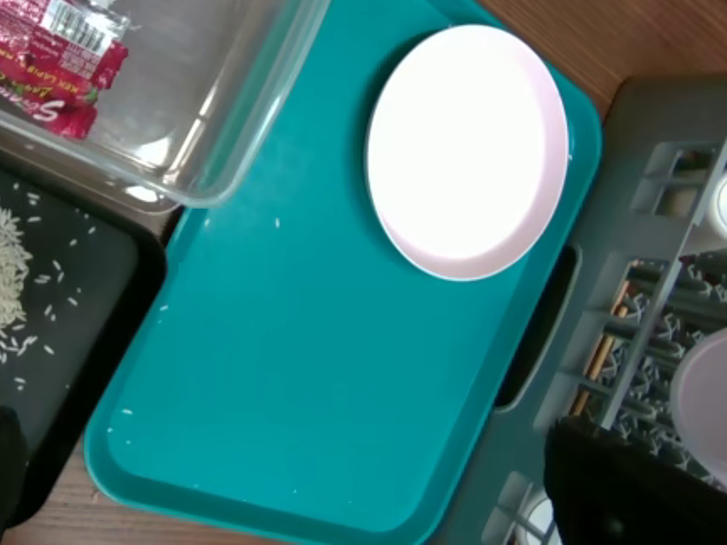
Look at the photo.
Query: Sideways, where's the glossy printed snack wrapper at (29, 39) compared to the fingertips?
Options: right 129mm | left 129mm
Result: left 129mm
Query: from the fingertips, is the teal tray at (291, 412) under 500mm away
Options: Yes | No
Result: Yes
Query: Which way is the shallow black tray at (115, 264) from the gripper, left or right?
Options: right | left
Result: left
Query: Is the grey dish rack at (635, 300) inside 220mm of the manipulator's finger tips?
Options: Yes | No
Result: No
